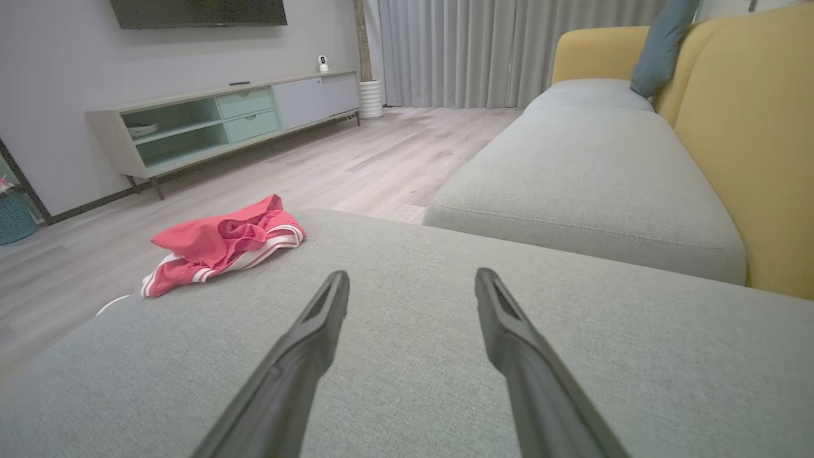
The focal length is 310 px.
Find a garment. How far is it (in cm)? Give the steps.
Location: (223, 244)
Endpoints: (160, 263), (295, 220)
Size in the image = sqrt((295 - 160)**2 + (263 - 220)**2) = 142 px
Physical size ~ 21.4 cm
Distance = focal length * physical size / size in the image = 310 * 21.4 / 142 = 46.7 cm
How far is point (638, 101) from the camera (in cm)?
142.7
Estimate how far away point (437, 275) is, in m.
0.377
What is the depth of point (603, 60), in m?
2.138
